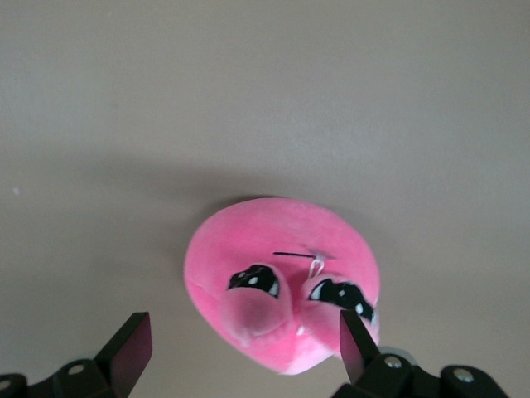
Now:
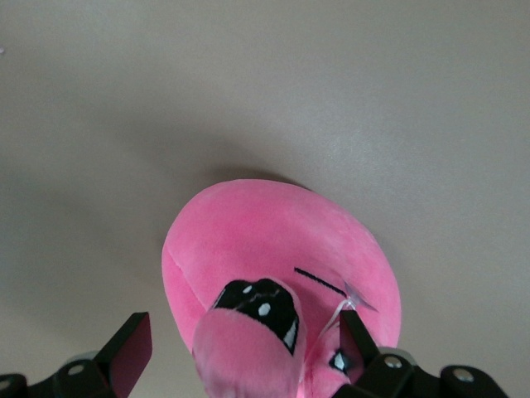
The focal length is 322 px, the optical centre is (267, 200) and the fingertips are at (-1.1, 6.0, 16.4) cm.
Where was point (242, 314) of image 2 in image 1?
[240, 288]
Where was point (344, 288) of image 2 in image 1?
[311, 253]
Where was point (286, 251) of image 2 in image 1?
[263, 244]
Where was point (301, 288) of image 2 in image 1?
[281, 263]
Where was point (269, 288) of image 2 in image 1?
[254, 269]
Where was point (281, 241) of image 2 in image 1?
[258, 239]
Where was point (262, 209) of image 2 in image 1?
[241, 224]
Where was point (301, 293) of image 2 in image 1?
[282, 266]
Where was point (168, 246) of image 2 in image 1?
[187, 276]
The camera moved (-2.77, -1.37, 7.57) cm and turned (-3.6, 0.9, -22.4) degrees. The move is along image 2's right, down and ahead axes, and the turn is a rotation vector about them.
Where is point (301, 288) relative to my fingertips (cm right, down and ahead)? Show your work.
Same point in image 1: (281, 263)
Lens distortion: small
Corrected for the turn = (281, 263) rotated by (3.6, -0.9, 22.4) degrees = (255, 242)
Shift in x = 255 - 301 = -46 px
Pixels from centre = 255 - 267 = -12 px
Depth = (focal length · move right - pixels from centre · move ahead) / shift = (322 · (-2.77) - (-12) · 7.57) / (-46) = (-891.94 - (-90.84)) / (-46) = -801.1 / (-46) = 17.4 cm
Right of the camera = (x - centre x) · depth / focal length = (301 - 267) · 17.4 / 322 = 1.8 cm
Down from the camera = (y - centre y) · depth / focal length = (288 - 200) · 17.4 / 322 = 4.8 cm
From the fingertips = (right, down, depth) - fingertips = (1.8, 4.8, 17.4) - (-1.1, 6.0, 16.4) = (2.9, -1.2, 1.0) cm
Would closing now pinch that exact spot? maybe
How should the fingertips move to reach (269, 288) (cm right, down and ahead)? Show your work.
Same point in image 1: (254, 269)
Lens distortion: small
Corrected for the turn = (254, 269) rotated by (3.6, -0.9, 22.4) degrees = (228, 238)
Shift in y = 238 - 288 = -50 px
Pixels from centre = 238 - 200 = 38 px
Depth = (focal length · move down - pixels from centre · move ahead) / shift = (322 · (-1.37) - 38 · 7.57) / (-50) = (-441.14 - 287.66) / (-50) = -728.8 / (-50) = 14.6 cm
Right of the camera = (x - centre x) · depth / focal length = (269 - 267) · 14.6 / 322 = 0.1 cm
Down from the camera = (y - centre y) · depth / focal length = (288 - 200) · 14.6 / 322 = 4.0 cm
From the fingertips = (right, down, depth) - fingertips = (0.1, 4.0, 14.6) - (-1.1, 6.0, 16.4) = (1.2, -2.0, -1.8) cm
Would closing now pinch that exact spot? no
